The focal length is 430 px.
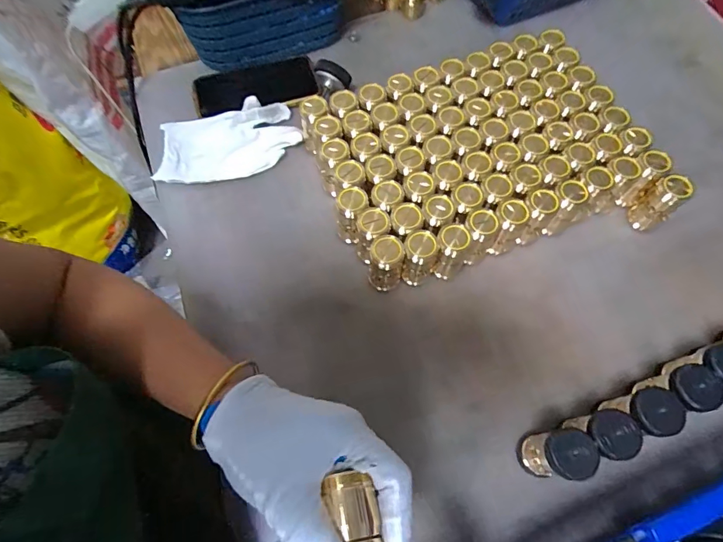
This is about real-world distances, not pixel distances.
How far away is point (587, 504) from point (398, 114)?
0.402 metres

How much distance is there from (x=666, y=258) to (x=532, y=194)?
0.564 ft

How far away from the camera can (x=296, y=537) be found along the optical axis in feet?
0.643

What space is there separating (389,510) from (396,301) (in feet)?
0.786

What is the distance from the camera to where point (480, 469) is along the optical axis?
14.54 inches

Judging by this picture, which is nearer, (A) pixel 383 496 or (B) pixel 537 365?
(A) pixel 383 496

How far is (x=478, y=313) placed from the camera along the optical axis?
430mm

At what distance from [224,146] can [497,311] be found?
0.355 metres

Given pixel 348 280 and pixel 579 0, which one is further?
pixel 579 0

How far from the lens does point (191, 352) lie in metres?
0.305

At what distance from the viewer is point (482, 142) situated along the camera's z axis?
0.446m

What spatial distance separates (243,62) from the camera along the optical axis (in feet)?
1.806

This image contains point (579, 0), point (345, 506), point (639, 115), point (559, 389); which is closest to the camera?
point (345, 506)

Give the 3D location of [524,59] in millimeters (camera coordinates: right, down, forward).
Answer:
(187, -243, 495)

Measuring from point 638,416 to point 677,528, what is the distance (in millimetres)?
75

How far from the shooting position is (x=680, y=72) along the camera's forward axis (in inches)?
21.89

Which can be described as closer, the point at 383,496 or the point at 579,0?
the point at 383,496

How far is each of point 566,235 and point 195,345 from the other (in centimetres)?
37.9

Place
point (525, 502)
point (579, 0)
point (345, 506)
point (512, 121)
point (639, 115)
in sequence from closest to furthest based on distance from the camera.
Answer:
1. point (345, 506)
2. point (525, 502)
3. point (512, 121)
4. point (639, 115)
5. point (579, 0)

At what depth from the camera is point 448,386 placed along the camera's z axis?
402 millimetres

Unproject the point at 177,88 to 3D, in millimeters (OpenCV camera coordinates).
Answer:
(-236, -234, 553)

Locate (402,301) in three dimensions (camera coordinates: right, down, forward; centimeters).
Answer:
(4.2, 3.1, 43.5)

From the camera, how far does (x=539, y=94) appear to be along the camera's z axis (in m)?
0.469
